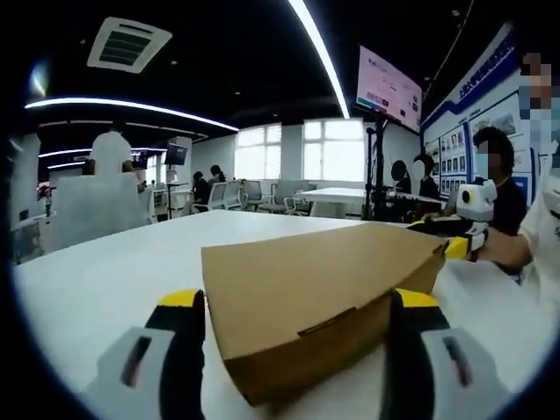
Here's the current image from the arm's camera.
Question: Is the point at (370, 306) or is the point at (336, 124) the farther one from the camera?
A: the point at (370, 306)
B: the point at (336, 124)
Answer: B

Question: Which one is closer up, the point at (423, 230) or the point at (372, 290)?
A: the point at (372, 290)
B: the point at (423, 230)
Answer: A

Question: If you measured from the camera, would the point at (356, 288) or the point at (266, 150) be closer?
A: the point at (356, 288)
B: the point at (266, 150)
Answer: A

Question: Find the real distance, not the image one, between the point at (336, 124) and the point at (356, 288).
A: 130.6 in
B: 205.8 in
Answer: B

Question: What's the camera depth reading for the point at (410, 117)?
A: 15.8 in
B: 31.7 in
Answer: B

